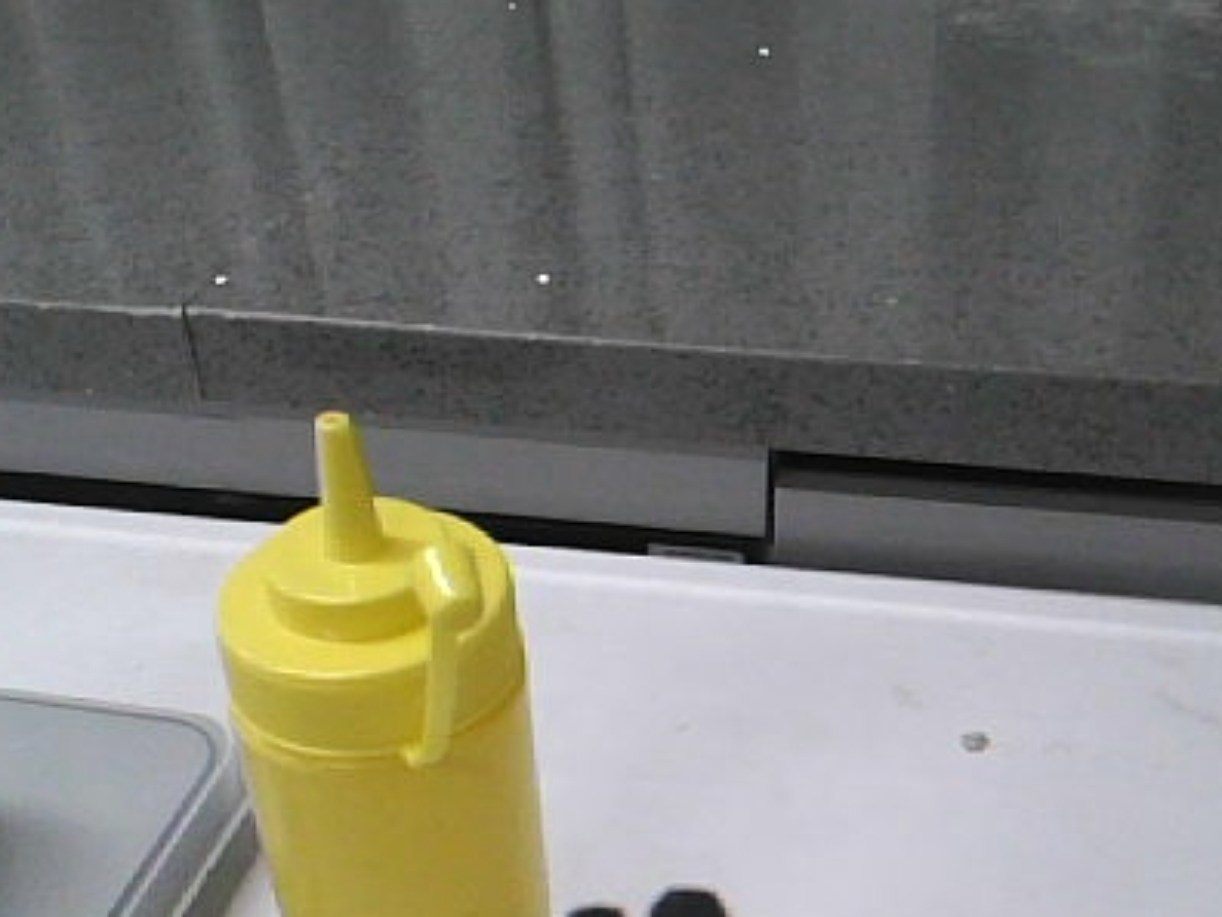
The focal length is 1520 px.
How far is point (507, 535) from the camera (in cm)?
62.9
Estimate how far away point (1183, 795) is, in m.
0.488
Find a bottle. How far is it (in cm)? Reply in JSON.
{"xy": [374, 653], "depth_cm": 29.2}
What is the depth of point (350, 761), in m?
0.298
